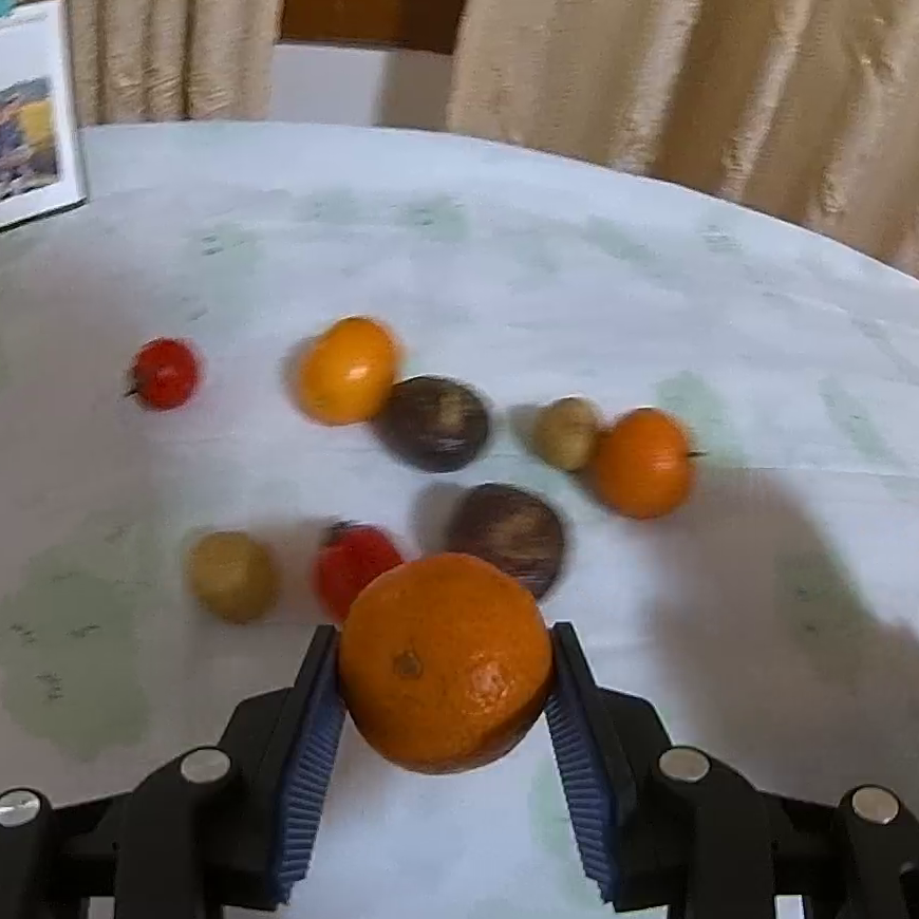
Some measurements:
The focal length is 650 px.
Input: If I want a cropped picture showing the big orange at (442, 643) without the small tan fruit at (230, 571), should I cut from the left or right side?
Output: left
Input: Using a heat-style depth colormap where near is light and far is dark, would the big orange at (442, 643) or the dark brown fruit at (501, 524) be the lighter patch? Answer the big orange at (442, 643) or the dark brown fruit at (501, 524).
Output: the big orange
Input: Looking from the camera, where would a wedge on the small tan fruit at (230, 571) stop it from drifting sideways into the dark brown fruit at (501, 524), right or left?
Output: right
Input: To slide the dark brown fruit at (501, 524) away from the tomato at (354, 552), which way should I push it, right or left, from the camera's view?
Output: right
